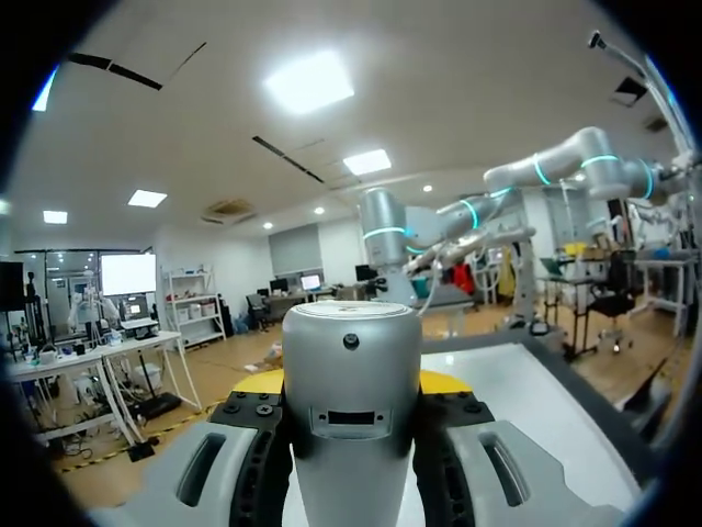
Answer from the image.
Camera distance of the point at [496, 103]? 1.70 m
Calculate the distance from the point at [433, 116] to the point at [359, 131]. 0.89 m
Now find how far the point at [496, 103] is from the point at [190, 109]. 3.07 m
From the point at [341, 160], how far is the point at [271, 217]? 2.40 m
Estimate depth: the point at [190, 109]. 1.27 m
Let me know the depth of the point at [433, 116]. 2.11 m
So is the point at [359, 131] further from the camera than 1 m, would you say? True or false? True
